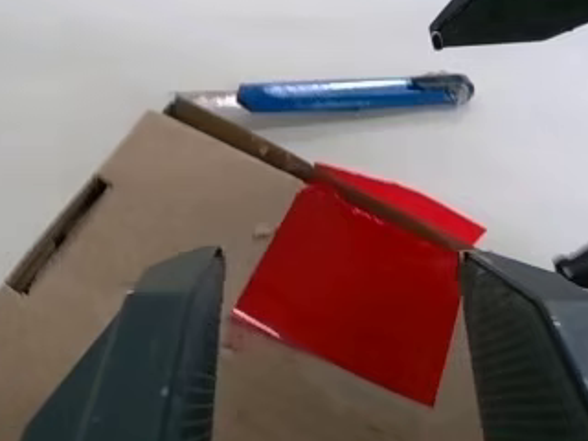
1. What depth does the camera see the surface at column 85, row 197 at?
13.7 centimeters
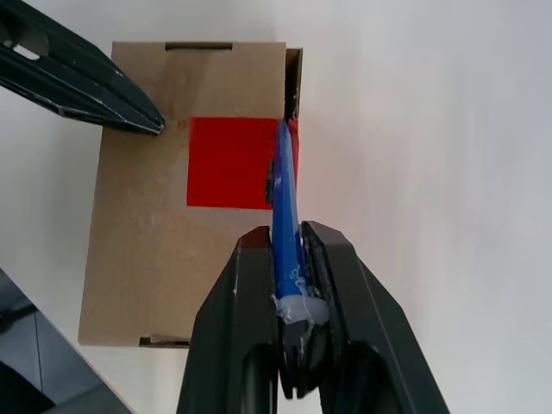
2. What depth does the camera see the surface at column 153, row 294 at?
13.7 centimeters
